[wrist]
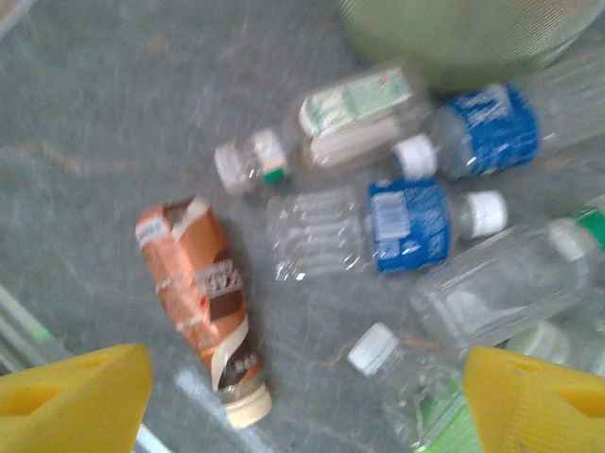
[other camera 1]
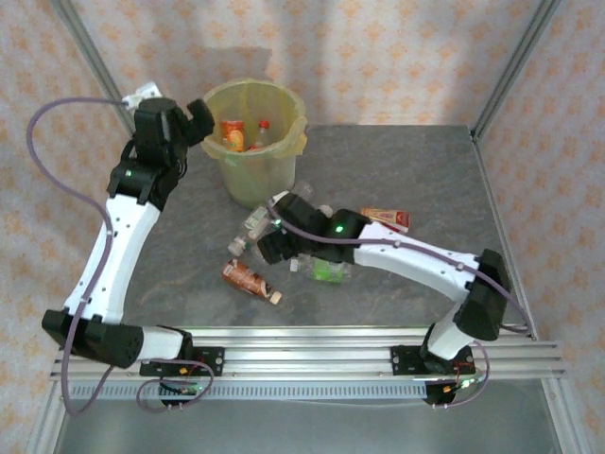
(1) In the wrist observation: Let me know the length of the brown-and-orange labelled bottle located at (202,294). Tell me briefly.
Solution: Looks like 6.4 in.
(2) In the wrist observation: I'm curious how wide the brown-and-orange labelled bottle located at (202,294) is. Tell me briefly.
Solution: I'd estimate 2.0 in.
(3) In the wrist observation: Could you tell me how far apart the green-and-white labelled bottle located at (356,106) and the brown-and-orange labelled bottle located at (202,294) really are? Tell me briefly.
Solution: Around 6.6 in.
